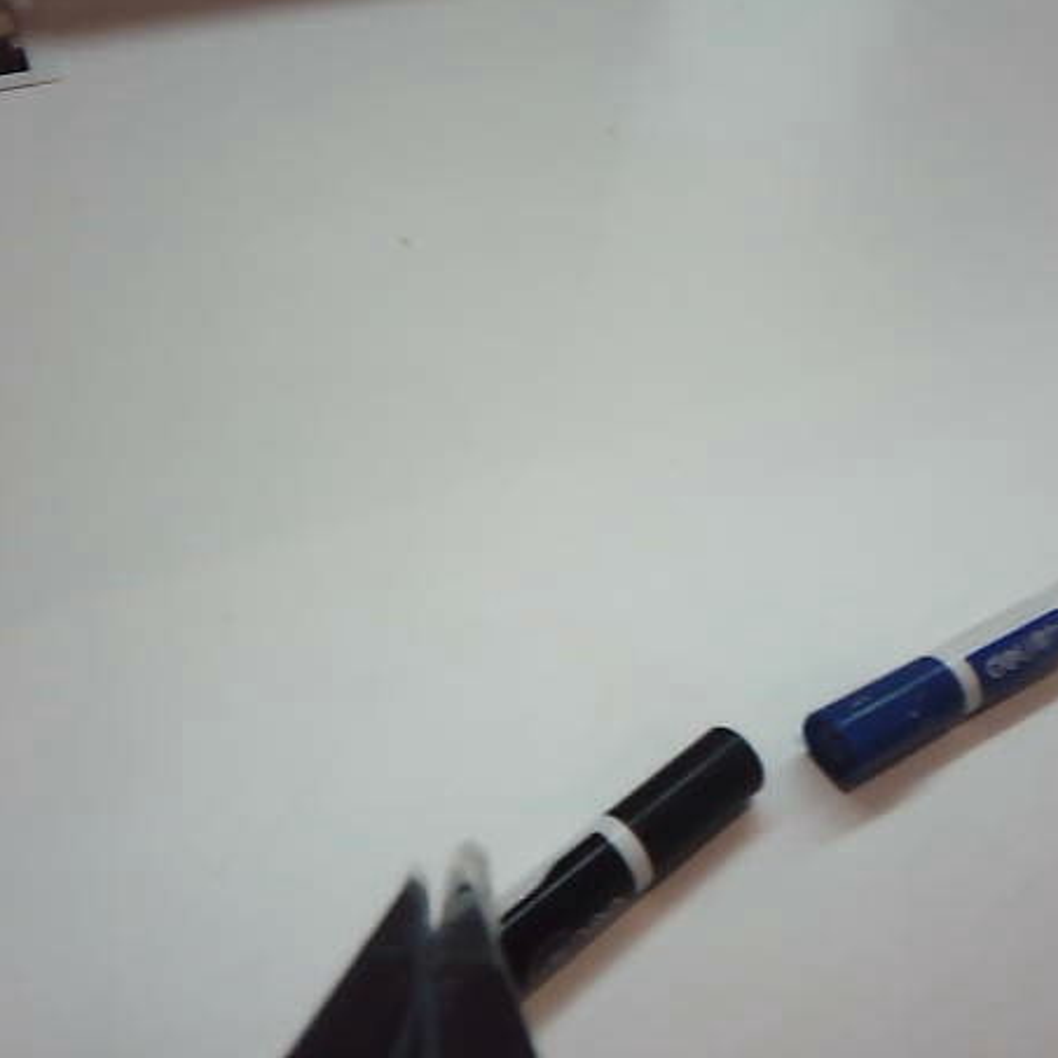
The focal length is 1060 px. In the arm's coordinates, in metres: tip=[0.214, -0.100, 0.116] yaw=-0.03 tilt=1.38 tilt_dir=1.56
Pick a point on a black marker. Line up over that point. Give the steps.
Black marker: at (703, 787)
Spot straight below the gripper: below the picture
Gap right in the picture ≈ 0.035 m
Gap up in the picture ≈ 0.073 m
Picture right, in the arm's axes = (cos(yaw), sin(yaw)) = (cos(-0.03), sin(-0.03)) = (1.000, -0.030)
Picture up, in the arm's axes = (-sin(yaw), cos(yaw)) = (0.030, 1.000)
Move = gap right * picture right + gap up * picture up = 0.035 * (1.000, -0.030) + 0.073 * (0.030, 1.000) = (0.037, 0.072) m
New position = tip + move = (0.214, -0.100) + (0.037, 0.072) = (0.251, -0.028) m
Length of the move = sqrt(0.037^2 + 0.072^2) = 0.081 m
Lined up before the move (within 0.02 m)? 0.081 >= 0.02, so no
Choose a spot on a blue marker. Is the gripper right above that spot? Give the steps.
Blue marker: at (907, 708)
Spot straight below the gripper: below the picture
Gap right in the picture ≈ 0.077 m
Gap up in the picture ≈ 0.090 m
Picture right, in the arm's axes = (cos(yaw), sin(yaw)) = (cos(-0.03), sin(-0.03)) = (1.000, -0.030)
Picture up, in the arm's axes = (-sin(yaw), cos(yaw)) = (0.030, 1.000)
Move = gap right * picture right + gap up * picture up = 0.077 * (1.000, -0.030) + 0.090 * (0.030, 1.000) = (0.080, 0.088) m
New position = tip + move = (0.214, -0.100) + (0.080, 0.088) = (0.294, -0.012) m
Length of the move = sqrt(0.080^2 + 0.088^2) = 0.119 m
Lined up (within 0.02 m)? 0.119 >= 0.02, so no
